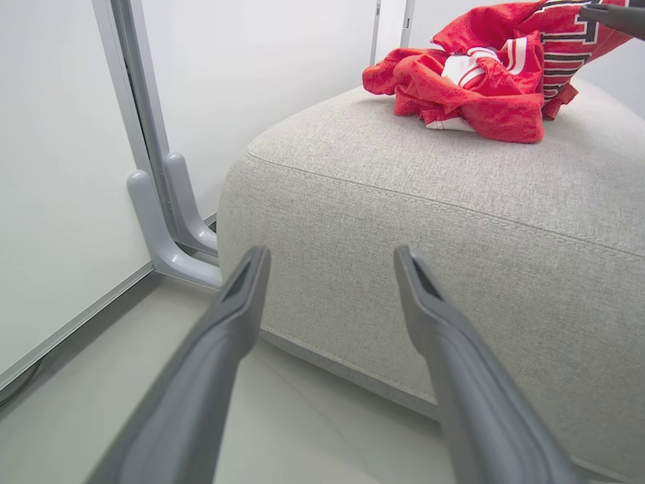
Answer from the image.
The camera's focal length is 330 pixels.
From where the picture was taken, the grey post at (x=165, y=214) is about 60.6cm away.
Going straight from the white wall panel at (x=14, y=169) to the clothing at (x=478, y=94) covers 49.6cm.
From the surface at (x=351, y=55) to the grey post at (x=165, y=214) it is 89.4cm.
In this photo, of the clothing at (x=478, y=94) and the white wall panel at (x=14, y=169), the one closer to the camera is the clothing.
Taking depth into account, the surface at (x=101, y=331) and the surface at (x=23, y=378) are 11.6cm apart.
